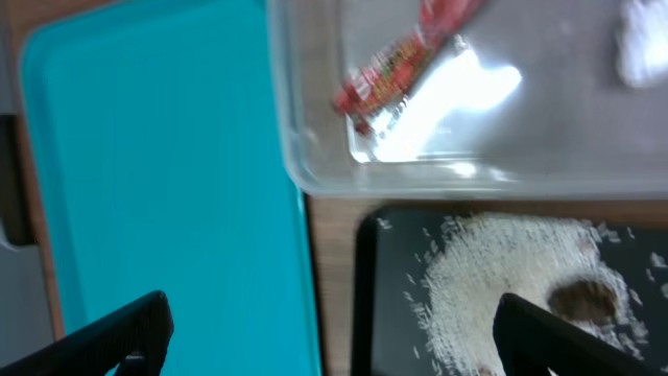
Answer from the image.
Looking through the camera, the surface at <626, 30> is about 0.198 m away.
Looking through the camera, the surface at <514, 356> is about 0.085 m away.
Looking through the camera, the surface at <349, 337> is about 0.297 m away.
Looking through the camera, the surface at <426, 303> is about 0.271 m away.
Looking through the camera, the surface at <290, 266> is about 0.305 m away.
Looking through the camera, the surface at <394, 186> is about 0.268 m away.
